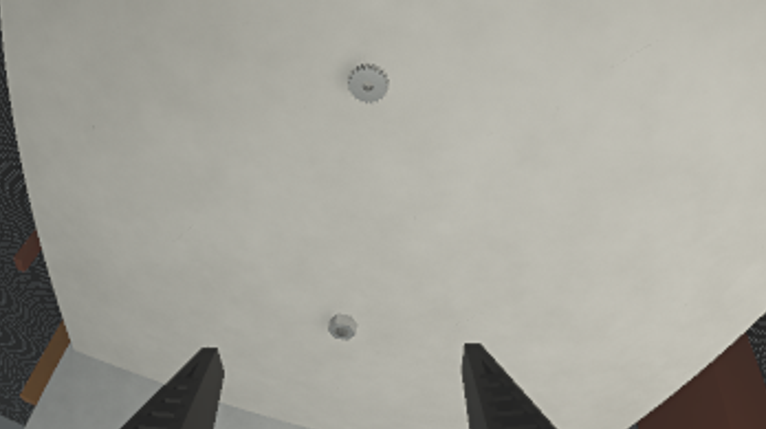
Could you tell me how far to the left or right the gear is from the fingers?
Right by 7 millimetres.
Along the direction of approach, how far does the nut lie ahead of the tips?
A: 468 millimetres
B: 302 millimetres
B
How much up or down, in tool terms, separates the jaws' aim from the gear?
Up by 1 millimetre.
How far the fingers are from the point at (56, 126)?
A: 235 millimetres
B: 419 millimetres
B
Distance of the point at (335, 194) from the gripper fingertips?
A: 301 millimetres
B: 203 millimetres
A
